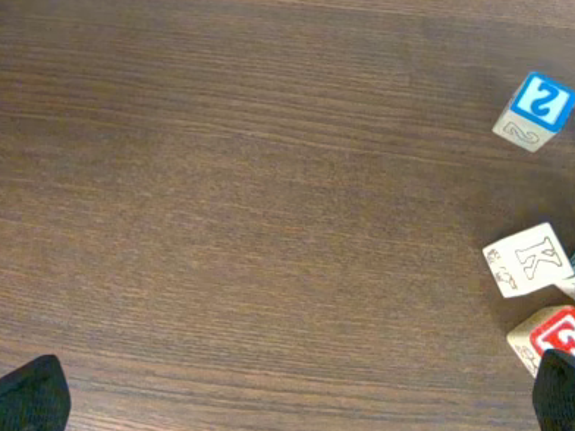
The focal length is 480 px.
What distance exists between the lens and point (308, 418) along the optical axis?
26.5cm

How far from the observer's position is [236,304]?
0.933ft

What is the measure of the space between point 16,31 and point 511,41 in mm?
347

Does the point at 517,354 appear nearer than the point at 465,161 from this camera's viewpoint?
Yes

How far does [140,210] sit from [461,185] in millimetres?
202

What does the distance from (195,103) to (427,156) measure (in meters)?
0.16

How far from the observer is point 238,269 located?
0.29 m

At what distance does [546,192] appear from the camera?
285mm

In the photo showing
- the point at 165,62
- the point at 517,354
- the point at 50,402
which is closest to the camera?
the point at 50,402

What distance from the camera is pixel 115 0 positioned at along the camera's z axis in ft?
1.14

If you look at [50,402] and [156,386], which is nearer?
[50,402]

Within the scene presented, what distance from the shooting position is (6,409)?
7.8 cm

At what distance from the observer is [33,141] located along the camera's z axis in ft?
1.06

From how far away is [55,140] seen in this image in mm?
322

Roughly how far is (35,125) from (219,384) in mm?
211

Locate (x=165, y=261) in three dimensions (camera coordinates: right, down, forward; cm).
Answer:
(-7.5, 2.8, 29.5)

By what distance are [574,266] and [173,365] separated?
0.23 meters

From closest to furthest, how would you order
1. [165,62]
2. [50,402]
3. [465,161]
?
[50,402], [465,161], [165,62]

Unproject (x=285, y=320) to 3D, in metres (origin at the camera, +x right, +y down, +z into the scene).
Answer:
(-0.001, 0.061, 0.279)

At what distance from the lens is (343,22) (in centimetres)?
32.6

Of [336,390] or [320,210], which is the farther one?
[320,210]

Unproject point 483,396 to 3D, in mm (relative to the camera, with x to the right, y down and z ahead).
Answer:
(109, 101, 260)

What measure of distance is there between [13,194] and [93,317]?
0.328 feet
